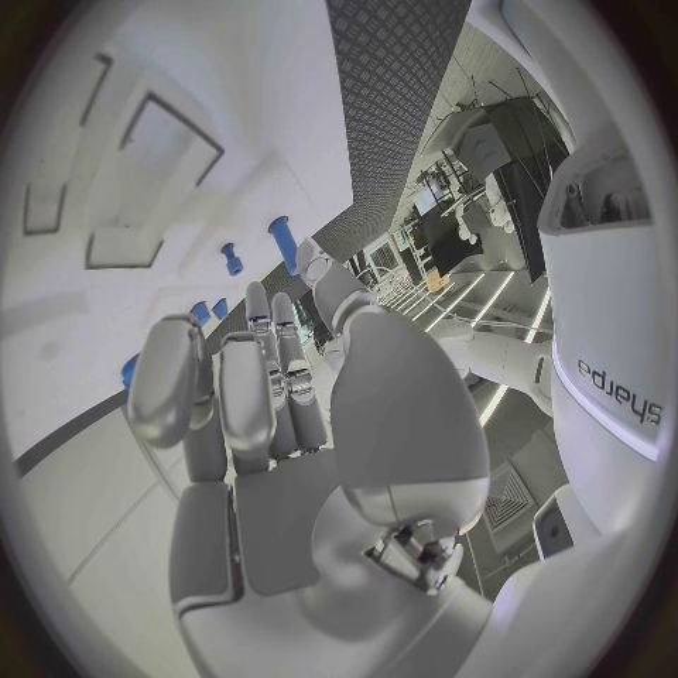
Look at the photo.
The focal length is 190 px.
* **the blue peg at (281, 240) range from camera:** 15.9 cm.
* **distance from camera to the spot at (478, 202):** 157.5 cm.
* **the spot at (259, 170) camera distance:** 9.9 cm.
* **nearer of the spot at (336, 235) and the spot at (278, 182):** The spot at (278, 182).
